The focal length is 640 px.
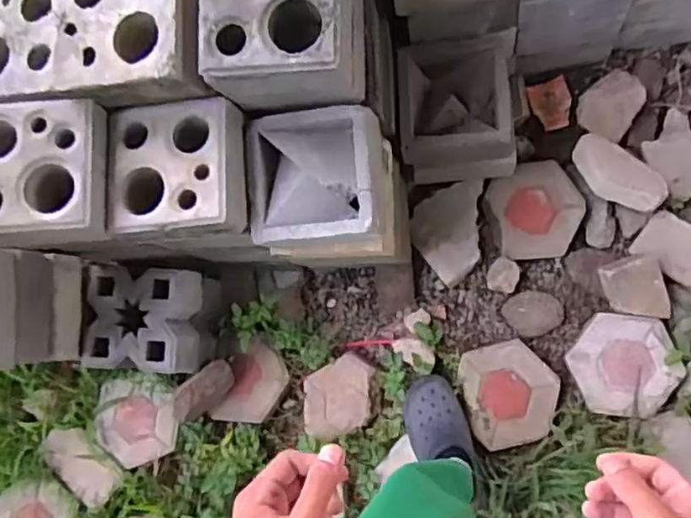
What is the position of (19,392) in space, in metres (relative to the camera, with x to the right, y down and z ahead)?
(-0.719, 0.295, 1.436)

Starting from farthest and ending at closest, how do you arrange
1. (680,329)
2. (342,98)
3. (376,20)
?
(680,329) → (376,20) → (342,98)

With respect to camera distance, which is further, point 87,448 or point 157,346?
point 87,448

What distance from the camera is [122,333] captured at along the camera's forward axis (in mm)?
1249

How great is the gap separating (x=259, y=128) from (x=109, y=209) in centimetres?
26.5

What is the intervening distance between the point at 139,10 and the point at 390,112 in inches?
16.95

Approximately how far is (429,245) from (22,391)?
95.0 cm

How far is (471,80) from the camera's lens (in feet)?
3.886

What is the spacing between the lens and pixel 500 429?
1.235 meters

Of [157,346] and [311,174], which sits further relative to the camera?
[157,346]

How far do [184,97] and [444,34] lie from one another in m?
0.486

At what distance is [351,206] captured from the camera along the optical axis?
3.270 feet

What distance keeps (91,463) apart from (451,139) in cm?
101.9

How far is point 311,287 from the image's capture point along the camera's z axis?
1.424 metres

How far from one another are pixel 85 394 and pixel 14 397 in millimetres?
157

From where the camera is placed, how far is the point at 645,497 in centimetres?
42.1

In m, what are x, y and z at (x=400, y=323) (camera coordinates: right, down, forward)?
(0.118, 0.137, 1.354)

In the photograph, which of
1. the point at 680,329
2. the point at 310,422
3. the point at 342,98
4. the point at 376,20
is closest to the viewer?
the point at 342,98

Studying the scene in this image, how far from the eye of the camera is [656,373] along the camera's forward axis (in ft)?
3.954

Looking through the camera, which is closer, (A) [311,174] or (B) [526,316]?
(A) [311,174]

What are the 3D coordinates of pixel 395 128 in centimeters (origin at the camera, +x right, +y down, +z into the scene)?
(9.2, -23.7, 115.2)

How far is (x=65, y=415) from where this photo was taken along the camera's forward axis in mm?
1407

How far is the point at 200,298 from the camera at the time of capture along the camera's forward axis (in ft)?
4.373
